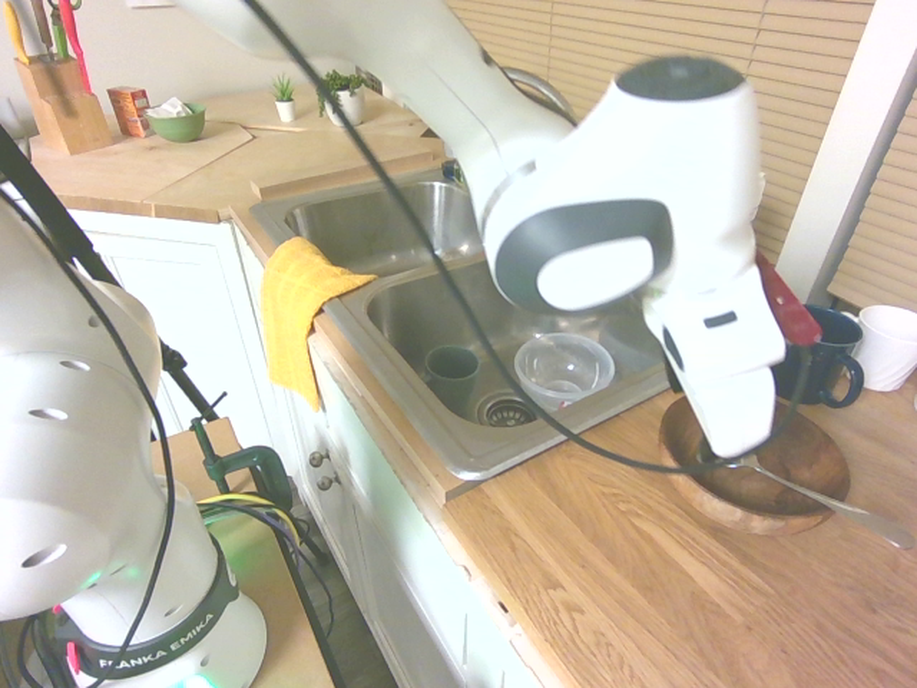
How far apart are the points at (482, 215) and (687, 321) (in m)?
0.153
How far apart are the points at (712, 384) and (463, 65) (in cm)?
26.5
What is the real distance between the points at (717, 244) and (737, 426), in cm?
12.7
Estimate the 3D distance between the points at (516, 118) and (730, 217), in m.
0.157
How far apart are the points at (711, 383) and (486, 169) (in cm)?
20.8
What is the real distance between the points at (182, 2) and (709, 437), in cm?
39.2
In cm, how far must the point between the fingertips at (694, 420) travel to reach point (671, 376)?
4.7
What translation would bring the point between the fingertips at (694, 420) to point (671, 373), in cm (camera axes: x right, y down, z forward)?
-1.9, -4.5, 0.9
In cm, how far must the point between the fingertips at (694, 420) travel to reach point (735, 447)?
14.7
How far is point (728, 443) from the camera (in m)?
0.397
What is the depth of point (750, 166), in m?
0.319
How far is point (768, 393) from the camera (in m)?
0.370
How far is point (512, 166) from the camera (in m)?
0.354
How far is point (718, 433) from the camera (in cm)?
39.0
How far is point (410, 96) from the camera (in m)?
0.368
